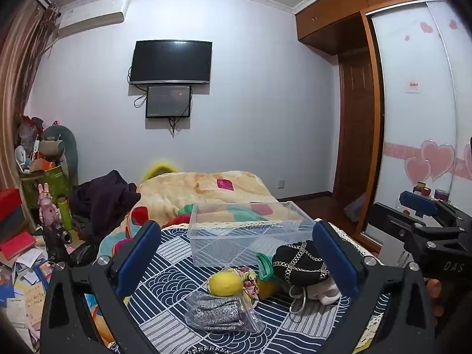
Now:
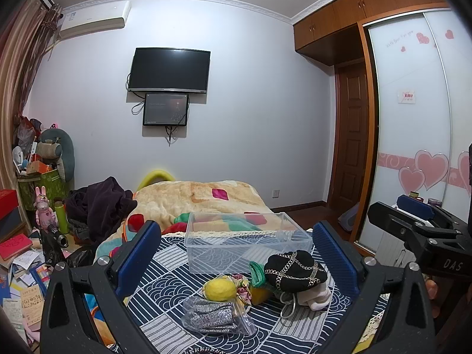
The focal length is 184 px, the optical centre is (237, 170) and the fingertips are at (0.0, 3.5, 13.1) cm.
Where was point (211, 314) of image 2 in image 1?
[216, 311]
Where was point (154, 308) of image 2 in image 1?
[156, 305]
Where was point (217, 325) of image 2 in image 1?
[222, 322]
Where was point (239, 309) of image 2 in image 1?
[245, 305]
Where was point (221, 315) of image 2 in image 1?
[227, 312]
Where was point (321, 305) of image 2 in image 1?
[332, 298]
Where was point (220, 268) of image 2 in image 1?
[226, 260]
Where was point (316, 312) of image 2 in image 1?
[327, 307]
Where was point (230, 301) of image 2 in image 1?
[237, 296]
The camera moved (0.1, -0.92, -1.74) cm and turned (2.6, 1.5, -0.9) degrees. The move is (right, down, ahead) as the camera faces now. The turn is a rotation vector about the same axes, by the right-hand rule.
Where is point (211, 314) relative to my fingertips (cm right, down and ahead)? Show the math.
In image 1: (216, 311)
Lens distortion: too large to triangulate
Depth by eye: about 19.2 cm
Right of the camera: about -3.6 cm
Down from the camera: about 19.8 cm
From the fingertips = (right, down, depth) - fingertips = (-3.6, 19.8, 19.2) - (0.0, 3.5, 13.1) = (-3.6, 16.3, 6.1) cm
Between the fingers? no
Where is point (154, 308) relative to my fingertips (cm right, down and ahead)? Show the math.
In image 1: (156, 305)
Lens distortion: too large to triangulate
Depth by eye: about 20.7 cm
Right of the camera: about -13.3 cm
Down from the camera: about 22.1 cm
From the fingertips = (right, down, depth) - fingertips = (-13.3, 22.1, 20.7) - (0.0, 3.5, 13.1) = (-13.3, 18.6, 7.6) cm
Between the fingers? no
